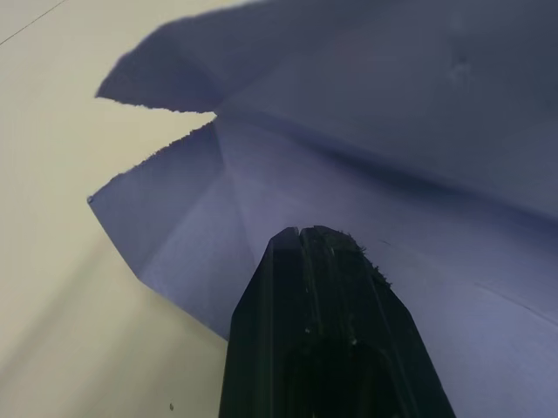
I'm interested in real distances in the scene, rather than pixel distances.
Between the point at [184, 219] and the point at [24, 340], what's the distance? Tell me briefly. Answer: roughly 6.2 centimetres
which of the point at [184, 219] and the point at [370, 353] does the camera see from farther away
Tell me briefly. Answer: Probably the point at [184, 219].
In three-dimensional space, how far apart are the point at [497, 280] and the point at [370, 353]? Tell me briefly. Answer: Just about 6.7 centimetres.
Estimate the camera's range to the point at [24, 340]. Tell me briefly. Answer: Estimated at 10.5 centimetres.
From this vantage point, how far off is the point at [497, 280]? Answer in a sentence. Answer: The camera is 10.0 centimetres from the point at [497, 280].
Along the viewing direction, how far away is the point at [133, 259]? Tell me briefly. Answer: Roughly 10.5 centimetres from the viewpoint.
what depth is the point at [170, 279] at
Answer in a sentence. Answer: I'd estimate 10.4 centimetres.
